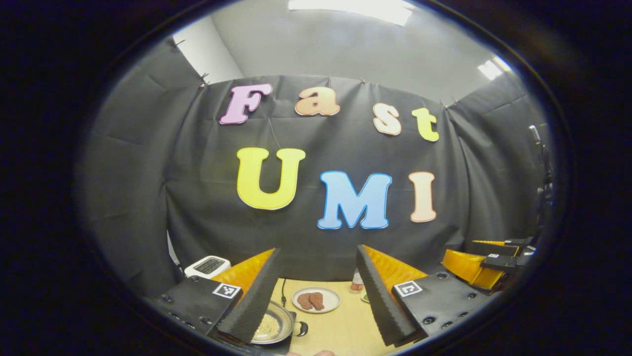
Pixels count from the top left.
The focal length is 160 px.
Between the spot at pixel [369, 274] and the spot at pixel [295, 211], what's closest to the camera?
The spot at pixel [369, 274].
Is the spot at pixel [215, 163] nearer than 400 millimetres to the camera or not? Answer yes or no.
No.
depth from camera for the spot at pixel [321, 154]
785 millimetres.
please estimate depth for the spot at pixel [339, 236]
741 millimetres.
I'm checking: the spot at pixel [307, 119] further than 600 millimetres from the camera? Answer yes or no.
Yes.
Estimate the distance between the camera and the spot at pixel [228, 199].
733 millimetres.
